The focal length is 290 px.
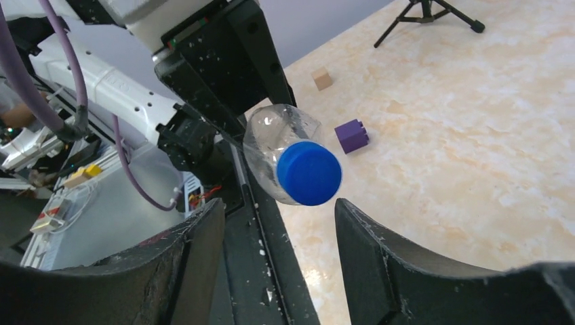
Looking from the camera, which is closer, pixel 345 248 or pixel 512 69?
pixel 345 248

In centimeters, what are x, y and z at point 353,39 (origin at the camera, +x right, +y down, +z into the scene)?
(15.0, -28.6, 66.7)

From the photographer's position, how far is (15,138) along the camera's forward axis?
1116 mm

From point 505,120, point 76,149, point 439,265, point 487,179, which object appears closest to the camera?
point 439,265

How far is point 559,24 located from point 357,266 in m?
0.562

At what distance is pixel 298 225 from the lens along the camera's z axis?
41.9 cm

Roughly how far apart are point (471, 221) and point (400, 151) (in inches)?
5.31

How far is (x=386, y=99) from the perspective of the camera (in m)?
0.499

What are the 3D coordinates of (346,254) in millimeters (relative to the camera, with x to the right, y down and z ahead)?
(24, 37, 121)

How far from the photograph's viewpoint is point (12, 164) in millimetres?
1128

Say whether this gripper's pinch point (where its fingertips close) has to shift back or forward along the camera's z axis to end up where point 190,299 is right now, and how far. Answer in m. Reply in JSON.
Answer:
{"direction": "back", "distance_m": 0.055}

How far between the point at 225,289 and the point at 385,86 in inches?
16.61

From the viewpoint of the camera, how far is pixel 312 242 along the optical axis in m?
0.392

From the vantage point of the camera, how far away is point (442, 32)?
545 millimetres

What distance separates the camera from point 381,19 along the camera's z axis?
2.206 ft

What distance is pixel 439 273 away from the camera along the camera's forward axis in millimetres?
60

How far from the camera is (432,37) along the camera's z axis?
1.800 feet

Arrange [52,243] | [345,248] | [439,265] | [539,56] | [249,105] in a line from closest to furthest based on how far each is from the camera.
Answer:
[439,265] < [345,248] < [249,105] < [539,56] < [52,243]

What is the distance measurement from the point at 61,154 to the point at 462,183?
4.619ft

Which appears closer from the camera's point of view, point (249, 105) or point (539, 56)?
point (249, 105)

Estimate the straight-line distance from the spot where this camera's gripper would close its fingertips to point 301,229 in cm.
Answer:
27.3

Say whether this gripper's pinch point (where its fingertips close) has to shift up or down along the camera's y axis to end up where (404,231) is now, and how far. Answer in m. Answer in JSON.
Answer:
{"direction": "down", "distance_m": 0.059}

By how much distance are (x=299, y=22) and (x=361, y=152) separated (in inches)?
17.30

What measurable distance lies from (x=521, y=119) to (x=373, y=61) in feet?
0.945

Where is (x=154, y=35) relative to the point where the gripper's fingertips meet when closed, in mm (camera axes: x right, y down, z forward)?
(-78, -100, 29)

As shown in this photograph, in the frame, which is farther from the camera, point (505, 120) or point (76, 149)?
point (76, 149)

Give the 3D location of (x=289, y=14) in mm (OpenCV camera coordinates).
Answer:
(5, -363, 705)
